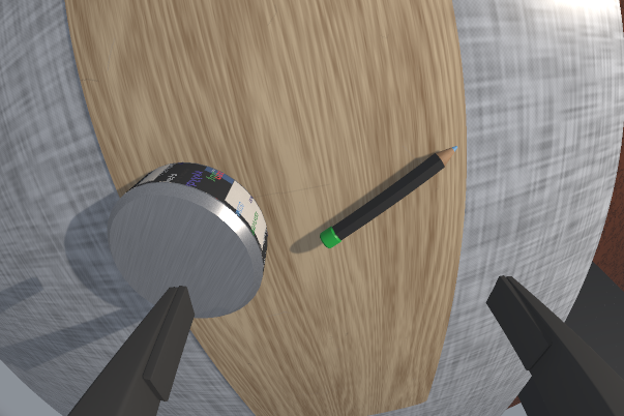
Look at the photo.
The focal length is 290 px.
TCP approach distance the pencil at column 386, row 198: 7.4 cm
in-hand camera vertical offset from the tool axis to point column 336, row 89: 4.9 cm up
closest to end effector among point column 470, row 167 and the can at column 190, row 238: The can at column 190, row 238
required lateral move for the pencil at column 386, row 198: Right
